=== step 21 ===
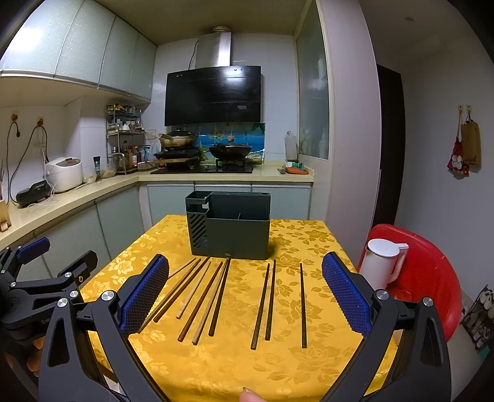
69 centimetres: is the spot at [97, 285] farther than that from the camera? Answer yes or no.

no

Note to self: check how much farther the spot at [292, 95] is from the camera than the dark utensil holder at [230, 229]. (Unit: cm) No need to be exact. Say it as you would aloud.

one hundred two centimetres

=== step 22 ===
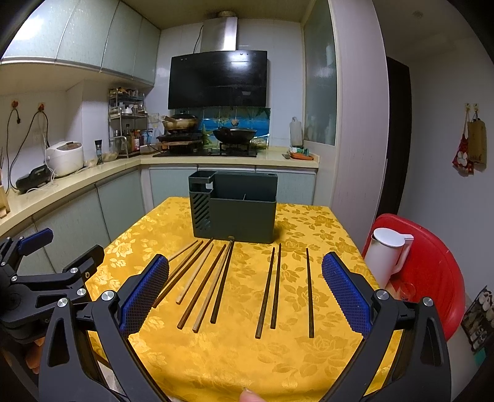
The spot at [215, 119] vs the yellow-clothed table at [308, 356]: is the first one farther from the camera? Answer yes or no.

yes

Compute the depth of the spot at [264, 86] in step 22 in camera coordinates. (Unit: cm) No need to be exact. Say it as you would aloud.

one hundred thirty-one centimetres

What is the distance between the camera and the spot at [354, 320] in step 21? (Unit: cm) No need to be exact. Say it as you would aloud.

seven centimetres

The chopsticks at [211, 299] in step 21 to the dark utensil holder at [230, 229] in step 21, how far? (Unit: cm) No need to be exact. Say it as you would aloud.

eighteen centimetres

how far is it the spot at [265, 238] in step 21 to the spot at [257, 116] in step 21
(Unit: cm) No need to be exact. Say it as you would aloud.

one hundred twenty-five centimetres

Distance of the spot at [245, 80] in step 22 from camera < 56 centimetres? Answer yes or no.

no

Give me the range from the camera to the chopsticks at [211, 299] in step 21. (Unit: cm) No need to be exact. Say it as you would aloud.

thirty-four centimetres

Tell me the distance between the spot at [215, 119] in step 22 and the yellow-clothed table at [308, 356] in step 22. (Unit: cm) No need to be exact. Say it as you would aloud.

one hundred sixty-nine centimetres

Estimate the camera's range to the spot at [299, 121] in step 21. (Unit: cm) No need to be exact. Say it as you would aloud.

one hundred forty-eight centimetres

